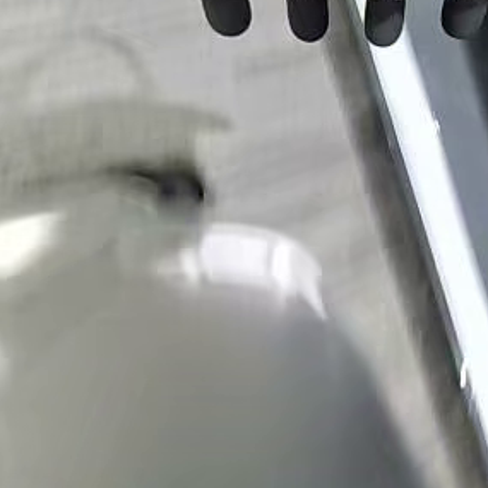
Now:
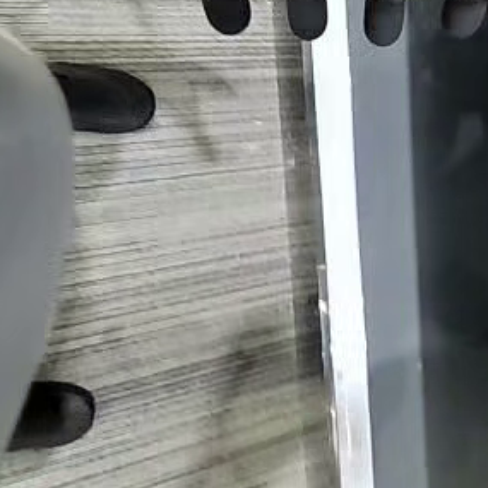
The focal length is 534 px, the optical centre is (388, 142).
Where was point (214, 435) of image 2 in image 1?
out of view
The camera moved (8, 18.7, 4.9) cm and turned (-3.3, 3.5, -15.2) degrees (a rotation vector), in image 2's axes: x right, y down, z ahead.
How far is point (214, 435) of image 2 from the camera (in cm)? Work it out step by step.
Match in image 1: out of view, so can't triangulate
Depth by eye ≈ 61.6 cm
